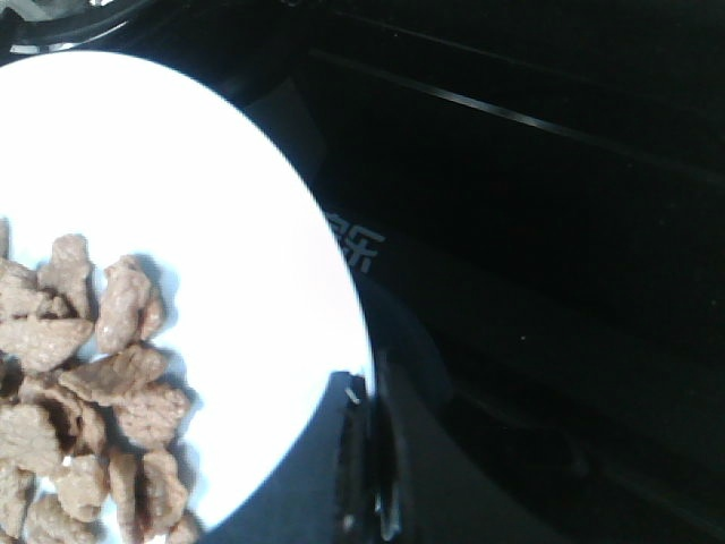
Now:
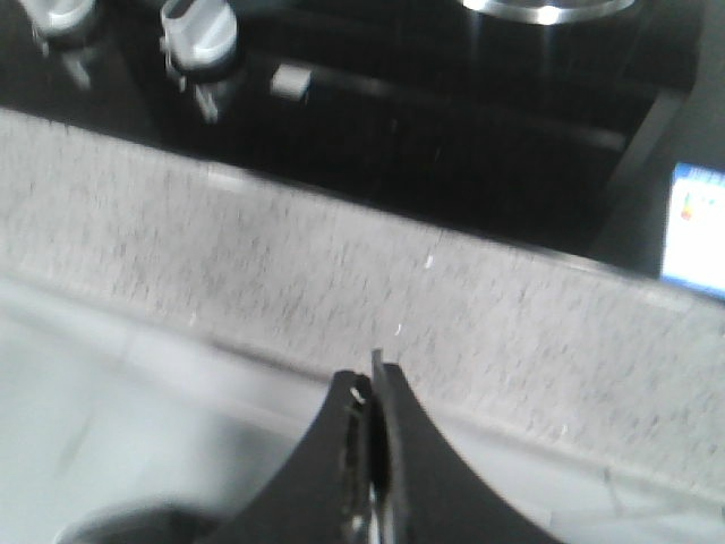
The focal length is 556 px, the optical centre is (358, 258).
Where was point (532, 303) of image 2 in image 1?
out of view
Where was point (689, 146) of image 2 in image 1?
out of view
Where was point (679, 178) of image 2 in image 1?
out of view
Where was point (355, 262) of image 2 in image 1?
out of view
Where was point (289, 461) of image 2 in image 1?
on the gripper
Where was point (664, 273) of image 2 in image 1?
out of view
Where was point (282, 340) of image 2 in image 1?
out of view
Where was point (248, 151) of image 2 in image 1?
out of view
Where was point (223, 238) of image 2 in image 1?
out of view
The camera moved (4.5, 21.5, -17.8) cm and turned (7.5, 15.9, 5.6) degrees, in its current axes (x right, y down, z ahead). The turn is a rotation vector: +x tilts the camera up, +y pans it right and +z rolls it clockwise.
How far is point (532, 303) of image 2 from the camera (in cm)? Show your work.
In image 1: out of view, so can't triangulate
Estimated depth ≈ 26.7 cm
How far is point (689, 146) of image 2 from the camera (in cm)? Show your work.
In image 1: out of view, so can't triangulate
Estimated depth ≈ 29.4 cm
